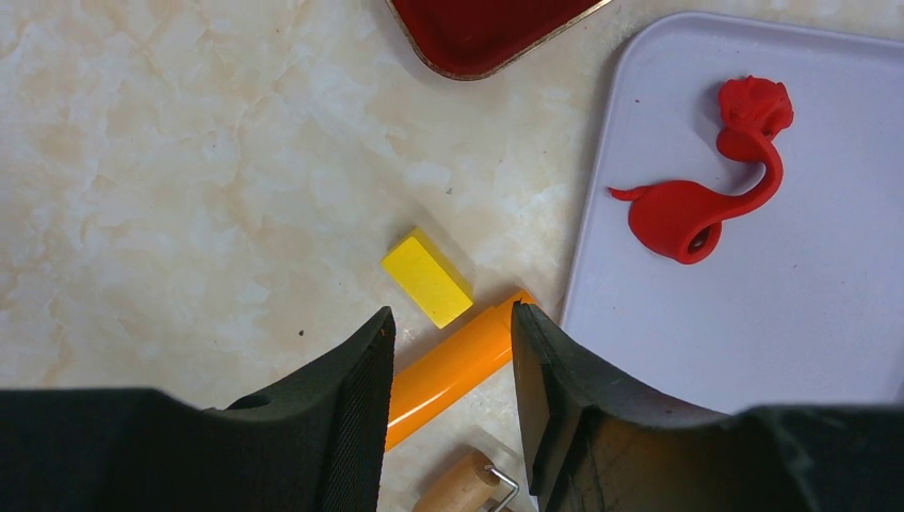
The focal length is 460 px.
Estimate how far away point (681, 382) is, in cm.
28.3
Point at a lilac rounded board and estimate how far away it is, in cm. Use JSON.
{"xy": [800, 320], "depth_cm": 26.9}
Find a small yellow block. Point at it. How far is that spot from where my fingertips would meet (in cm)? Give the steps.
Where the fingertips would meet: at (459, 316), depth ≈ 14.9 cm
Small yellow block: at (426, 277), depth ≈ 24.7 cm
Forward = object depth - fingertip depth = 24.7 - 14.9 = 9.8 cm
Right of the fingertips ≈ -1.7 cm
Down from the fingertips ≈ -0.8 cm
Straight-line distance = √(forward² + right² + down²) = √(9.8² + (-1.7)² + (-0.8)²) = 10.0 cm
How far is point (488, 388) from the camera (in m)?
0.290
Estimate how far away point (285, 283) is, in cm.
27.7
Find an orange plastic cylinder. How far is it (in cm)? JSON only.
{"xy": [448, 368], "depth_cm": 25.5}
